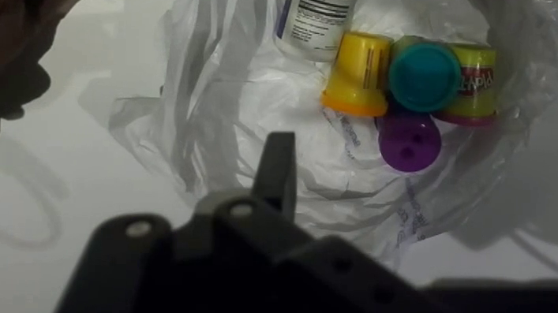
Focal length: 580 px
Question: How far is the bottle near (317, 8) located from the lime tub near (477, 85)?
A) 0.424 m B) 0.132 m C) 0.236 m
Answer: B

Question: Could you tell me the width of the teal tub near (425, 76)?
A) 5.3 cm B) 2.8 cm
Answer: A

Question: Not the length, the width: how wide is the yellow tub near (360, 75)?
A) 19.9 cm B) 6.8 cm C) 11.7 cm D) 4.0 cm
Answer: D

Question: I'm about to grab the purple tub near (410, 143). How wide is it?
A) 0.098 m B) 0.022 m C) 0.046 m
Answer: C

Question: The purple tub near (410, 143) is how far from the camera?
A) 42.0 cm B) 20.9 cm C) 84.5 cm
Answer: A

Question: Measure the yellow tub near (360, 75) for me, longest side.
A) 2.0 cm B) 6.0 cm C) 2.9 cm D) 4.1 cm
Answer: B

